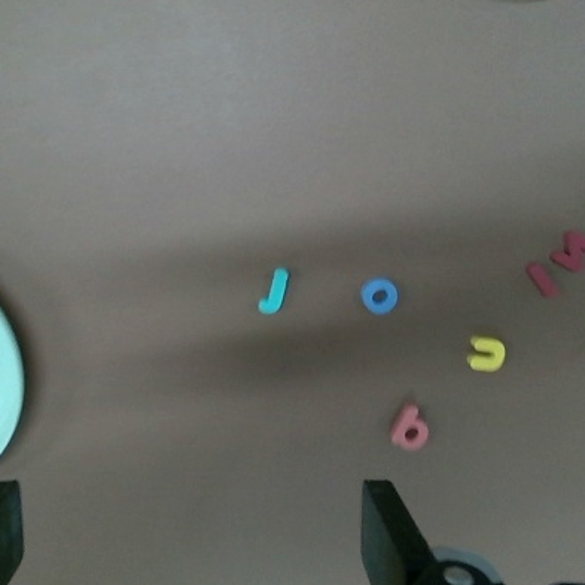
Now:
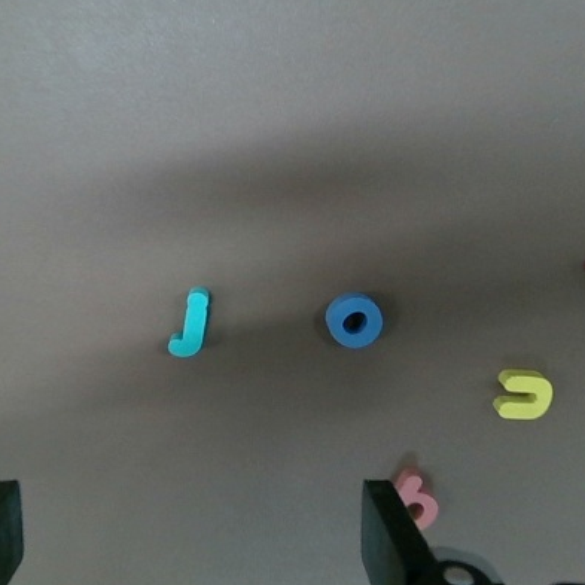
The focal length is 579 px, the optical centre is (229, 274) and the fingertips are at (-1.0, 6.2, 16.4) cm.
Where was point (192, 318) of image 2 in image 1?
[275, 287]
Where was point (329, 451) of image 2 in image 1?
[357, 387]
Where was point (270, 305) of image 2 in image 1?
[326, 282]
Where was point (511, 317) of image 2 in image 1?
[479, 300]
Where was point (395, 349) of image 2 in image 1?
[404, 315]
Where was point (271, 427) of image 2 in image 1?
[320, 367]
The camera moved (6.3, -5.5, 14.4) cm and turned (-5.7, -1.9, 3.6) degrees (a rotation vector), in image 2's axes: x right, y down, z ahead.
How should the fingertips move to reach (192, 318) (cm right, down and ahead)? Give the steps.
Same point in image 1: (275, 287)
Lens distortion: small
With the camera's turn undone = (275, 287) rotated by (5.7, 1.9, -3.6) degrees = (293, 226)
Parallax in x = 293 - 192 = 101 px
Pixels from centre = 293 - 229 = 64 px
Depth = (focal length * move right - pixels from centre * move ahead) / parallax = (579 * 6.3 - 64 * 14.4) / 101 = (3647.7 - 921.6) / 101 = 2726.1 / 101 = 27.0 cm
Right of the camera = (x - centre x) * depth / focal length = (192 - 229) * 27.0 / 579 = -1.7 cm
Down from the camera = (y - centre y) * depth / focal length = (318 - 274) * 27.0 / 579 = 2.1 cm
From the fingertips = (right, down, depth) - fingertips = (-1.7, 2.1, 27.0) - (-1.0, 6.2, 16.4) = (-0.7, -4.1, 10.6) cm
Would the fingertips close on that exact spot? no
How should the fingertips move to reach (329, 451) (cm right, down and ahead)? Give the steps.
Same point in image 1: (357, 387)
Lens distortion: small
With the camera's turn undone = (357, 387) rotated by (5.7, 1.9, -3.6) degrees = (380, 320)
Parallax in y = 320 - 451 = -131 px
Pixels from centre = 320 - 274 = 46 px
Depth = (focal length * move down - pixels from centre * move ahead) / parallax = (579 * (-5.5) - 46 * 14.4) / (-131) = (-3184.5 - 662.4) / (-131) = -3846.9 / (-131) = 29.4 cm
Right of the camera = (x - centre x) * depth / focal length = (329 - 229) * 29.4 / 579 = 5.1 cm
Down from the camera = (y - centre y) * depth / focal length = (451 - 274) * 29.4 / 579 = 9.0 cm
From the fingertips = (right, down, depth) - fingertips = (5.1, 9.0, 29.4) - (-1.0, 6.2, 16.4) = (6.1, 2.8, 13.0) cm
Would the fingertips close on that exact spot? no
